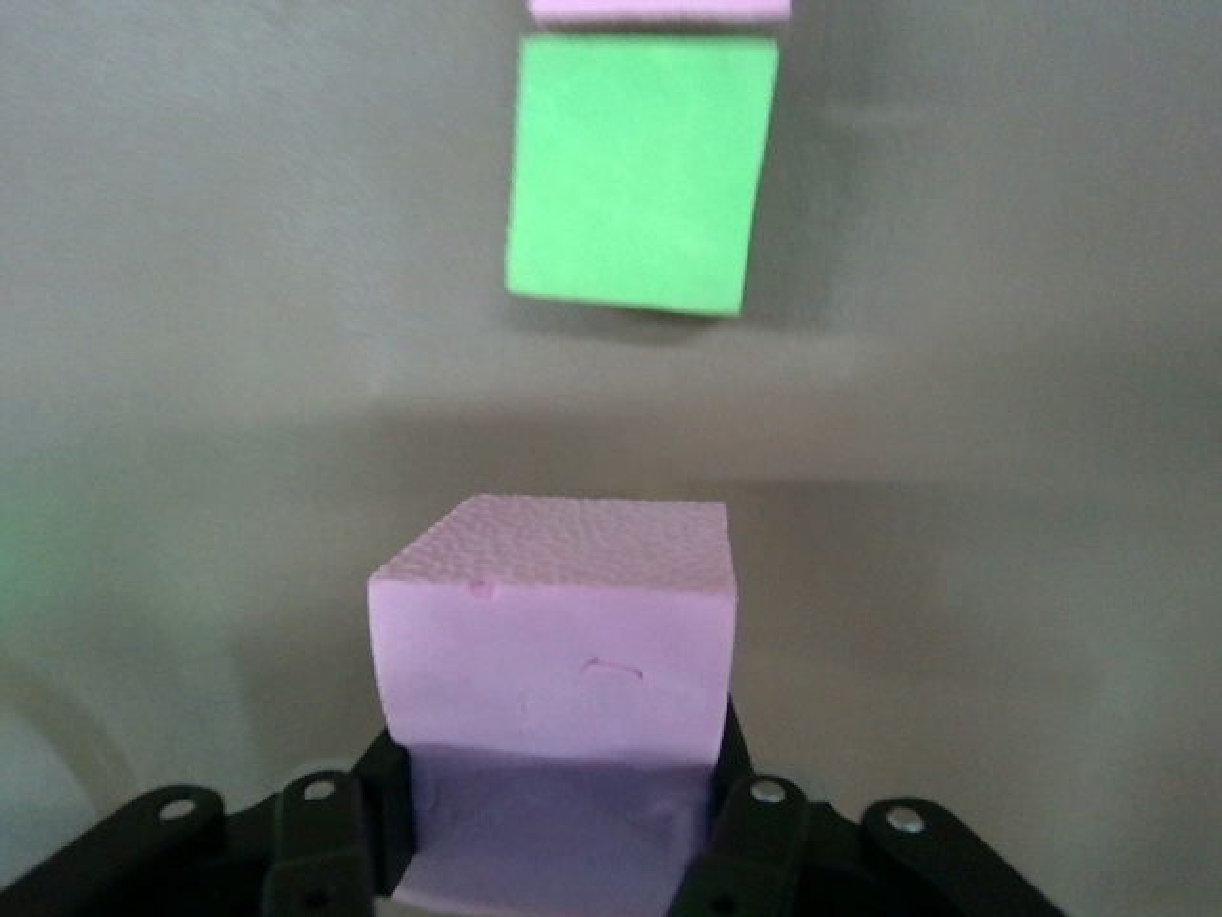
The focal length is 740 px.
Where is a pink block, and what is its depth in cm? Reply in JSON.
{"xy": [554, 635], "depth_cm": 10.9}
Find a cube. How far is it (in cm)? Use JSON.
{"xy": [642, 128], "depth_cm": 17.2}
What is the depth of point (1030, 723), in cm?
27.5
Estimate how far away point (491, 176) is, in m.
0.238
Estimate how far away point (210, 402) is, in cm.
28.1
